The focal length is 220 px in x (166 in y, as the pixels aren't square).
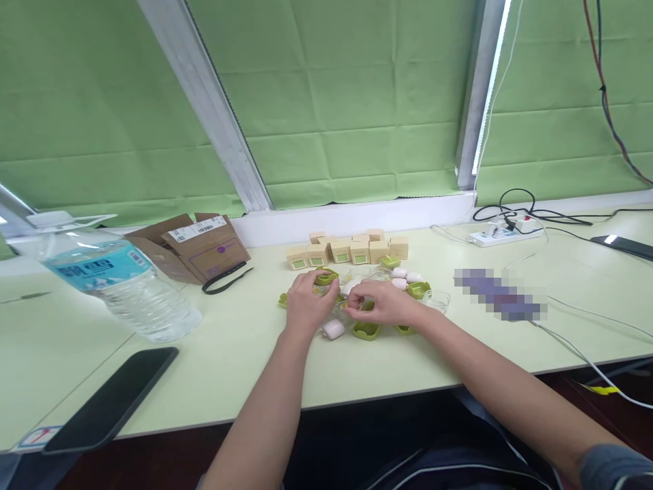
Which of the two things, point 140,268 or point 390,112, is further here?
point 390,112

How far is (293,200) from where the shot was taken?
83.9 cm

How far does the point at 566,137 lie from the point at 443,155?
0.37 meters

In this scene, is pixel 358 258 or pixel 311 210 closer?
pixel 358 258

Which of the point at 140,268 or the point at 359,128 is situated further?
the point at 359,128

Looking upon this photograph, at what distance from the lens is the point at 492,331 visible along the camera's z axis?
37.0 centimetres

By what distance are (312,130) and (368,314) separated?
2.403 ft

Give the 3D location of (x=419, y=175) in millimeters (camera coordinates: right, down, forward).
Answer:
(349, -349, 767)

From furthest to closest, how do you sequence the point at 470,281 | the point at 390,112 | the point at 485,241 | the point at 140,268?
the point at 390,112 → the point at 485,241 → the point at 470,281 → the point at 140,268

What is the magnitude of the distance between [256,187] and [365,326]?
2.137 ft

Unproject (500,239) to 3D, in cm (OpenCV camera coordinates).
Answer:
(52.2, -2.3, 57.5)

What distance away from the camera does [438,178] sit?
2.501 ft

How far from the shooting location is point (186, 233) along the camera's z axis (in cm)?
59.9

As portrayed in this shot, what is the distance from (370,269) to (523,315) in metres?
0.33

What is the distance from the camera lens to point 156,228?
668 millimetres

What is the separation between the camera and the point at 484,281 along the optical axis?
1.406 ft

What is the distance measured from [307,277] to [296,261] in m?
0.26

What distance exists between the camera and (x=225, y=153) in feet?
2.30

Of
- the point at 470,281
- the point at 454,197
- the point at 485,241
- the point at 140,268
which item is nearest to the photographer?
the point at 140,268

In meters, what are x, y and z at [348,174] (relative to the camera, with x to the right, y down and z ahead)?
(0.083, -0.336, 0.775)

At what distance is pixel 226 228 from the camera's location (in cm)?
67.2

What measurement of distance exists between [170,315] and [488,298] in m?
0.61

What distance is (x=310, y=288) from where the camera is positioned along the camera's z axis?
371 millimetres
